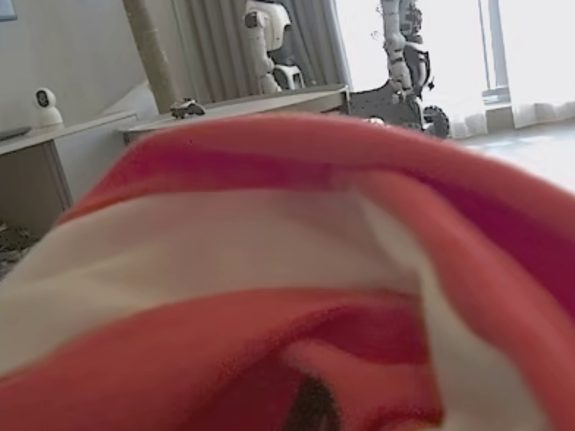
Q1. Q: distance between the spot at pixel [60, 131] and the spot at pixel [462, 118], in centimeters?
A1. 223.1

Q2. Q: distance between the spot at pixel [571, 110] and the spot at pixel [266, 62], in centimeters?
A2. 157.2

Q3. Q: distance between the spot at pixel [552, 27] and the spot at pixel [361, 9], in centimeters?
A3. 100.9

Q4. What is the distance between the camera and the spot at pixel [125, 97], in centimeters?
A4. 330.7

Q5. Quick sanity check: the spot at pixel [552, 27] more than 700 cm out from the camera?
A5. No

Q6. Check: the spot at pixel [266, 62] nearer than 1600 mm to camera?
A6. No

